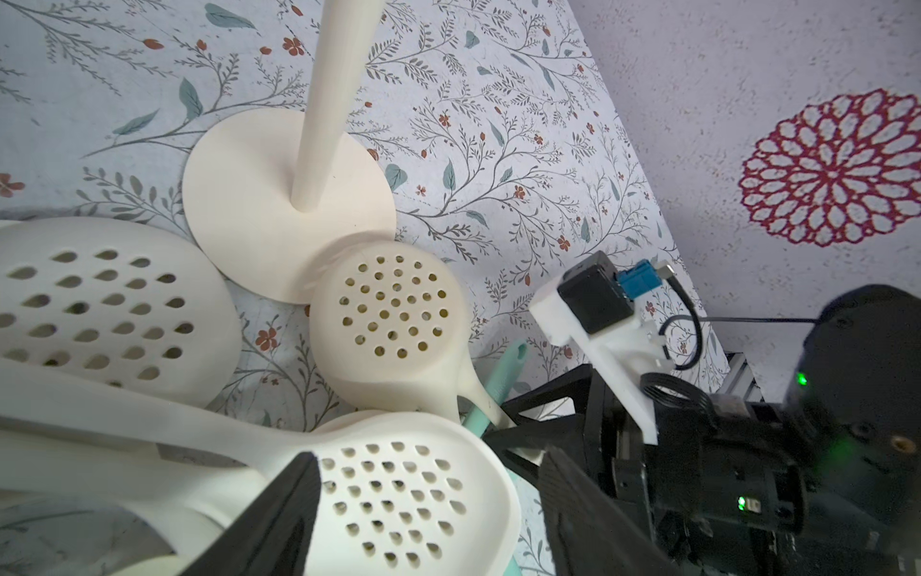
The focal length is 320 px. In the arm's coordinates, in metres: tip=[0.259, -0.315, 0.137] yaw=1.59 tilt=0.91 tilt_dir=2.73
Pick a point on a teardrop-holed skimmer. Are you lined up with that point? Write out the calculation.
Teardrop-holed skimmer: at (387, 524)
Where the gripper would land if lowered vertically: (362, 441)
Error right in the image ≈ 0.019 m
Error up in the image ≈ -0.039 m
Image right, in the arm's axes = (cos(yaw), sin(yaw)) = (cos(1.59), sin(1.59)) = (-0.019, 1.000)
Image up, in the arm's axes = (-sin(yaw), cos(yaw)) = (-1.000, -0.019)
Move = error right · image right + error up · image up = 0.019 · (-0.019, 1.000) + (-0.039) · (-1.000, -0.019) = (0.039, 0.020) m
New position = tip + move = (0.259, -0.315) + (0.039, 0.020) = (0.298, -0.295) m
Distance to move = √(0.039² + 0.020²) = 0.044 m
Lined up (within 0.02 m)? 0.044 ≥ 0.02, so no
